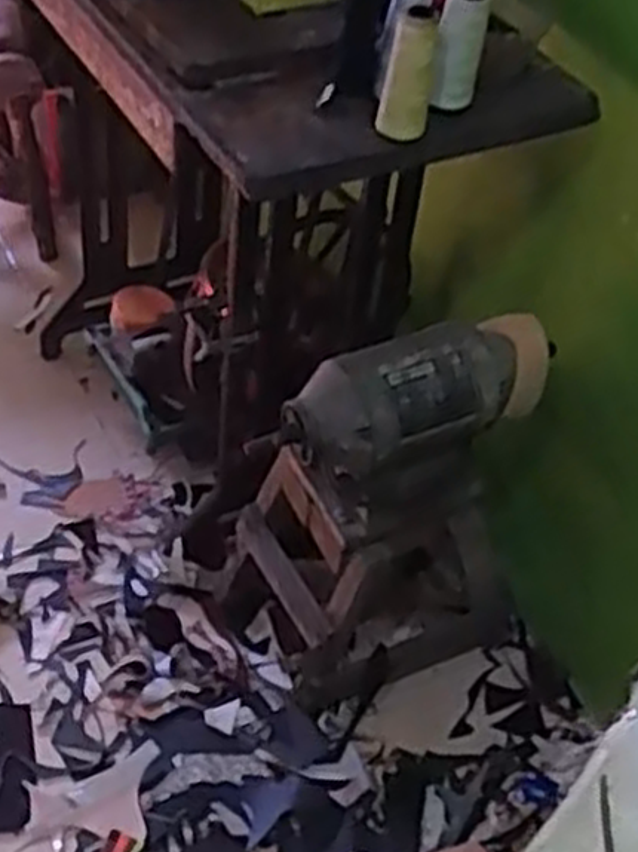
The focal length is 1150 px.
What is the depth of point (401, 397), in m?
1.181
